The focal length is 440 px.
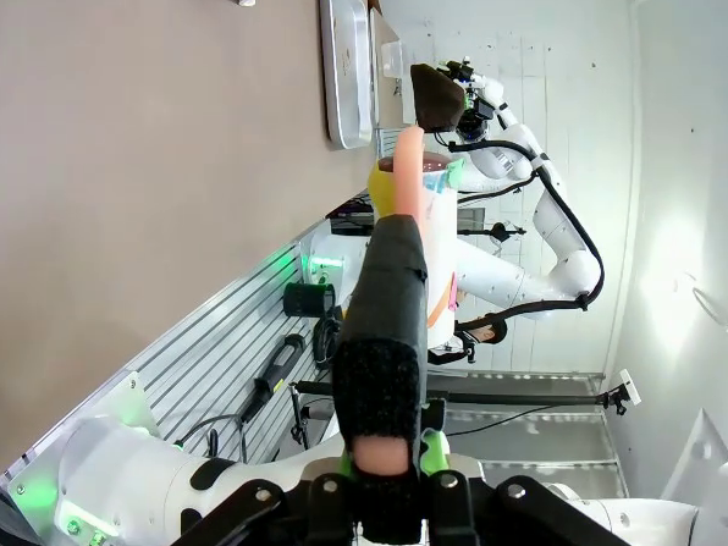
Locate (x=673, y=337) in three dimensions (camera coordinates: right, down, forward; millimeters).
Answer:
(2373, 474, 2797)

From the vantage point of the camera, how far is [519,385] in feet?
13.905

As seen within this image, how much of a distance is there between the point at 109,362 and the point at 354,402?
0.963 feet

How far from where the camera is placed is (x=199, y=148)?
1.372 feet

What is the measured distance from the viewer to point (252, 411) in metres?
0.809

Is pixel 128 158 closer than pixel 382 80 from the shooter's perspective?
Yes

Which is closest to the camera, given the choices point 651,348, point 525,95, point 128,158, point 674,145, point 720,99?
point 128,158

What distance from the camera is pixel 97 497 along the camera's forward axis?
13.95 inches

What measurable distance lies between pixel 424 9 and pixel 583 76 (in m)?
1.549

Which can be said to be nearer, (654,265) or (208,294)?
(208,294)

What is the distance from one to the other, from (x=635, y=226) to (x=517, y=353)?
1.754m

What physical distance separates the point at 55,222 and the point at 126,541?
12.63 inches

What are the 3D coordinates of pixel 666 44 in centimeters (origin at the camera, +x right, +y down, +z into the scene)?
(241.9, -185.1, 262.9)

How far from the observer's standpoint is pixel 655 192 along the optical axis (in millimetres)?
3157

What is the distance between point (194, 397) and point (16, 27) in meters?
0.578

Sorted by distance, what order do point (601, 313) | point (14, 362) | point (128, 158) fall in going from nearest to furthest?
point (14, 362)
point (128, 158)
point (601, 313)

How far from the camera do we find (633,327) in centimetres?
358.2

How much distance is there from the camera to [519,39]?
11.201ft

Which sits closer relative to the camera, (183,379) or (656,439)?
(183,379)

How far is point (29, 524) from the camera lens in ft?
1.009

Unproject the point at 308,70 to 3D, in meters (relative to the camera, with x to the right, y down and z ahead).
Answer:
(-0.093, -0.342, 0.693)

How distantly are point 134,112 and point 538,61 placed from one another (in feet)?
13.052

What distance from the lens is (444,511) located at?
0.088 metres
